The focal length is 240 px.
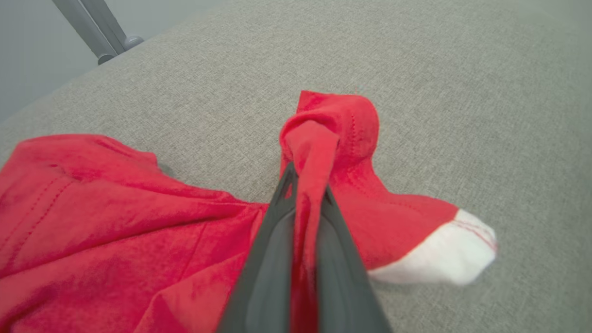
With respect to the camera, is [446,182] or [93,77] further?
[93,77]

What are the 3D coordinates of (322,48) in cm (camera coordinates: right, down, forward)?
(2.6, -11.6, 22.6)

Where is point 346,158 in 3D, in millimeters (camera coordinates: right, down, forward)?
(26, -4, 122)

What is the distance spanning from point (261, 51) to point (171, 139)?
0.401 ft

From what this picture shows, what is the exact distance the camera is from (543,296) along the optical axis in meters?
0.131

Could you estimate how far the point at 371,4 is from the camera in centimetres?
27.8

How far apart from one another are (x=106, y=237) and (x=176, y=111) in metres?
0.121

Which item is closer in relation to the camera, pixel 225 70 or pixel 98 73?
pixel 225 70

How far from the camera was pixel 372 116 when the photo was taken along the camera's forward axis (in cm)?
12.0

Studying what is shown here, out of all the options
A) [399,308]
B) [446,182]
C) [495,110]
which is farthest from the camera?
[495,110]

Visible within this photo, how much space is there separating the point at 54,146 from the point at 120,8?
0.507 metres

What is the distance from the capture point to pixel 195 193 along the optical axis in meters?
0.114

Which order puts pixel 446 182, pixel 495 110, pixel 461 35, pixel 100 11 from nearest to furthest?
1. pixel 446 182
2. pixel 495 110
3. pixel 461 35
4. pixel 100 11

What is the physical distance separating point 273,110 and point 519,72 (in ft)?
0.794

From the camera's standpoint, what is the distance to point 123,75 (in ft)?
0.724

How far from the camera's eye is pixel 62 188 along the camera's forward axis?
8.9cm

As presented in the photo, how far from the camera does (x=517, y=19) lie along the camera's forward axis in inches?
10.83

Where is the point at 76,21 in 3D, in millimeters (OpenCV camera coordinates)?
(-402, -266, 393)

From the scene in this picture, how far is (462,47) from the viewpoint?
23.4 centimetres

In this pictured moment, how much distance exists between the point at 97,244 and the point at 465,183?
0.672ft

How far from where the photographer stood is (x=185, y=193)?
0.113 m

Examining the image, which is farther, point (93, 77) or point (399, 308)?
point (93, 77)

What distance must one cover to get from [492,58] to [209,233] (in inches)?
11.76
